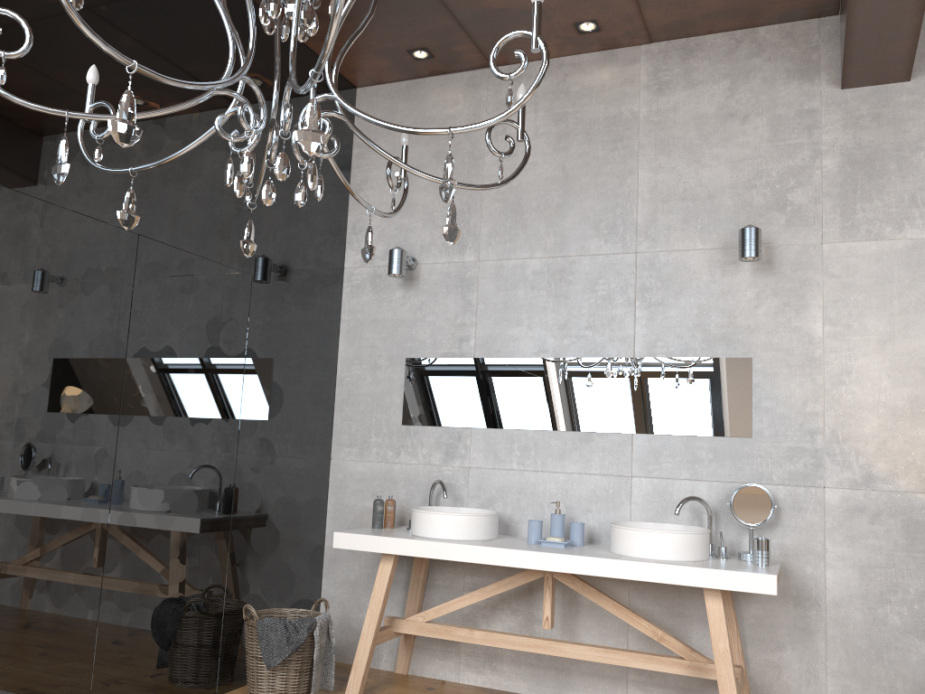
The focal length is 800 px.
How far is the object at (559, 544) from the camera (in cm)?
374.3
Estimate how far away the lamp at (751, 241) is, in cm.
377.5
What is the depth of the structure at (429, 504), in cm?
419.9
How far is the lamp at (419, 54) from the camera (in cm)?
446.6
